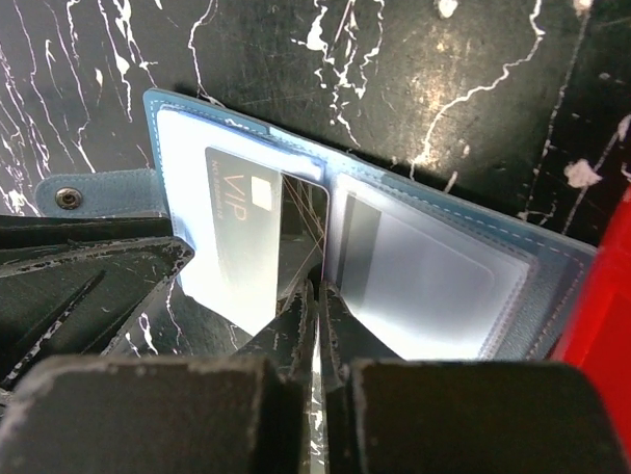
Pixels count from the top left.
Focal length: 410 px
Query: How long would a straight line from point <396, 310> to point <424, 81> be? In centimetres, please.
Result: 7.5 cm
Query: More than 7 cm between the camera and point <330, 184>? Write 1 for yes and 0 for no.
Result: 1
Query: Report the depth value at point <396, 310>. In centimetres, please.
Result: 14.0 cm
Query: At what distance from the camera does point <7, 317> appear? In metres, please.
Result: 0.146 m
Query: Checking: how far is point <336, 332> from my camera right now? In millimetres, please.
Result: 96 mm
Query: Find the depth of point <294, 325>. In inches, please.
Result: 4.0 in
